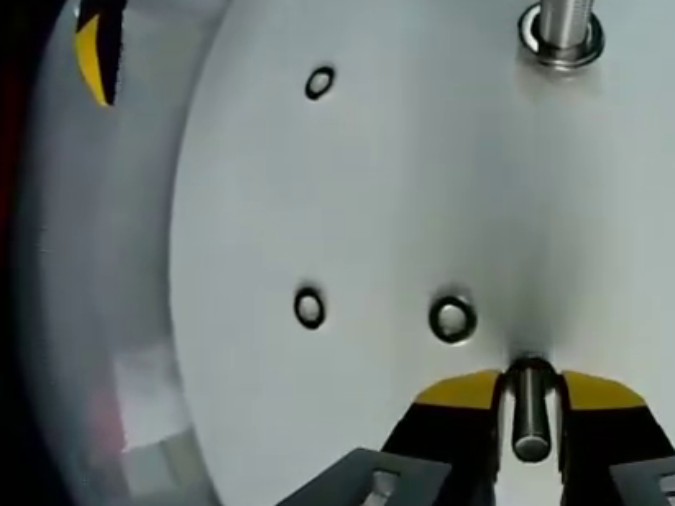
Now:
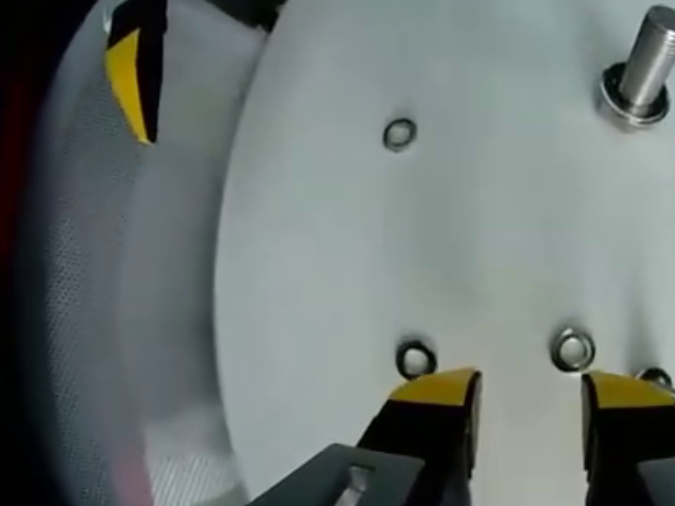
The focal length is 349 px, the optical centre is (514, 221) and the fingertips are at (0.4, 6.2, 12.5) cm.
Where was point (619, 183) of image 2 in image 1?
[529, 136]
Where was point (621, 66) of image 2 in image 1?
[539, 6]
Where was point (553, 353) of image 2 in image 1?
[431, 319]
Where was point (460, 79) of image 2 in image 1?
[384, 27]
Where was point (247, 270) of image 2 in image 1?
[195, 216]
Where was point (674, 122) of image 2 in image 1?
[608, 70]
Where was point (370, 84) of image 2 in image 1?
[304, 37]
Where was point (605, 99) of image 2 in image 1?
[527, 44]
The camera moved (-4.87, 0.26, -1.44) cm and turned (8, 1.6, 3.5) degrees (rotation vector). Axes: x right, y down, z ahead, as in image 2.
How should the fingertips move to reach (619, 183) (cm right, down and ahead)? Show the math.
Match in image 1: (529, 136)
Lens distortion: small
With the camera's turn undone = (529, 136) rotated by (-8, -1.6, -3.5) degrees = (515, 186)
Disparity in x = 515 - 619 = -104 px
Pixels from centre = 515 - 514 = 1 px
Depth = (focal length * move right - pixels from centre * move ahead) / disparity = (349 * (-4.87) - 1 * (-1.44)) / (-104) = (-1699.63 - (-1.44)) / (-104) = -1698.19 / (-104) = 16.3 cm
Right of the camera ≈ 5.1 cm
Down from the camera ≈ -1.8 cm
From the fingertips = (right, down, depth) - fingertips = (5.1, -1.8, 16.3) - (0.4, 6.2, 12.5) = (4.7, -8.0, 3.8) cm
Would closing now pinch that exact spot? no
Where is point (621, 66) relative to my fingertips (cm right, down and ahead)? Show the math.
Match in image 1: (539, 6)
Lens distortion: too large to triangulate
Depth by eye ≈ 15.8 cm
Right of the camera ≈ 5.4 cm
Down from the camera ≈ -7.8 cm
From the fingertips = (right, down, depth) - fingertips = (5.4, -7.8, 15.8) - (0.4, 6.2, 12.5) = (5.0, -14.0, 3.3) cm
Would closing now pinch that exact spot? no
